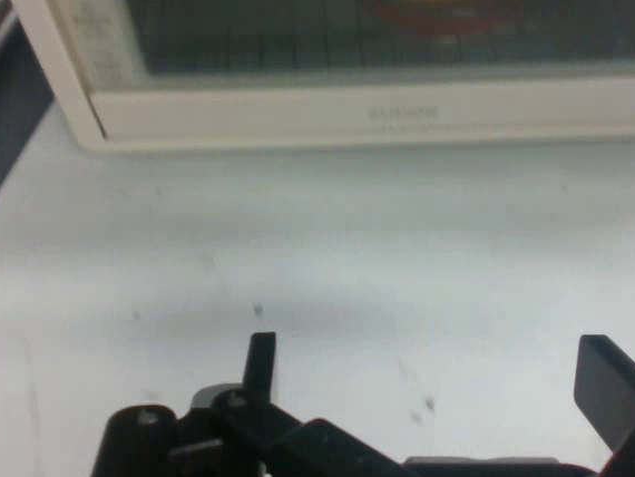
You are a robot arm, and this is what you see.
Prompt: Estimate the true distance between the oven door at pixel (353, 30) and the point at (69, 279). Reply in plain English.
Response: The oven door at pixel (353, 30) and the point at (69, 279) sit about 9.5 in from each other.

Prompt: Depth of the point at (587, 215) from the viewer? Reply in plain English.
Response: The depth of the point at (587, 215) is 18.0 in.

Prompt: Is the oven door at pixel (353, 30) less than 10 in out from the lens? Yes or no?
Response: no

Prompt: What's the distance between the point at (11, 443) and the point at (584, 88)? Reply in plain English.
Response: The point at (584, 88) lies at a distance from the point at (11, 443) of about 15.6 in.

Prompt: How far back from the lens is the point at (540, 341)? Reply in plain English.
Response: The camera depth at the point at (540, 341) is 16.1 in.

